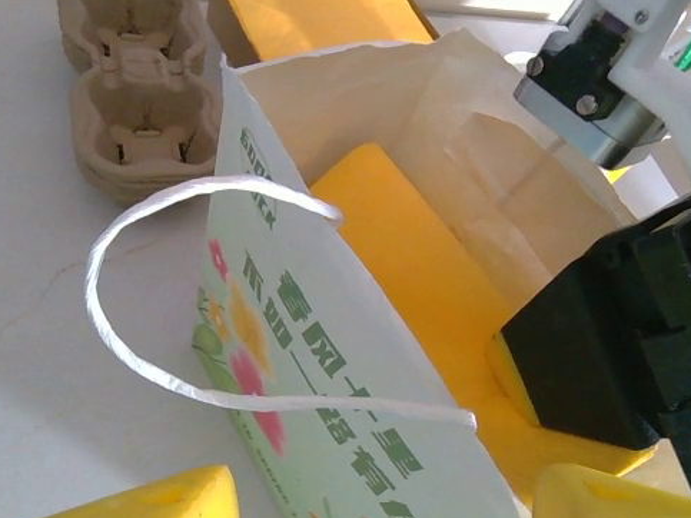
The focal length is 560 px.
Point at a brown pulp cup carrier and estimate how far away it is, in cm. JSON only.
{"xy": [132, 77], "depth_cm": 41.6}
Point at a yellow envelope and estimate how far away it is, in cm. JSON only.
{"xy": [304, 6], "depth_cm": 54.8}
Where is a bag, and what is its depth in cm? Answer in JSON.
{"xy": [345, 485], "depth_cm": 24.8}
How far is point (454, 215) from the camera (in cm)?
30.4
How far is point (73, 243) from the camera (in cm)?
41.1
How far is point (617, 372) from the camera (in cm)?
16.2
